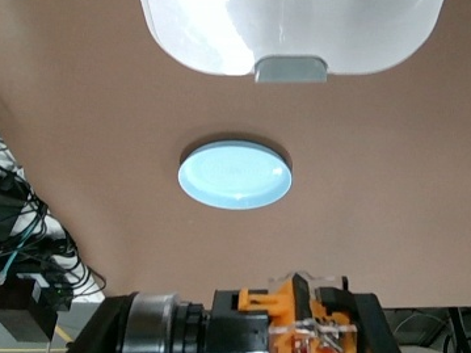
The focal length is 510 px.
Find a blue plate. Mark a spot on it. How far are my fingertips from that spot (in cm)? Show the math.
Where the fingertips would meet: at (239, 314), depth ≈ 16.4 cm
Blue plate: at (227, 173), depth ≈ 86.1 cm
Ahead = object depth − fingertip depth = 86.1 − 16.4 = 69.7 cm
Right of the fingertips ≈ -6.6 cm
Down from the fingertips ≈ 1.6 cm
Total distance = √(ahead² + right² + down²) = √(69.7² + (-6.6)² + 1.6²) = 70.0 cm
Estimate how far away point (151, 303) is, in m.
0.143
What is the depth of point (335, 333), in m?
0.136
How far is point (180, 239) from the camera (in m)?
1.062
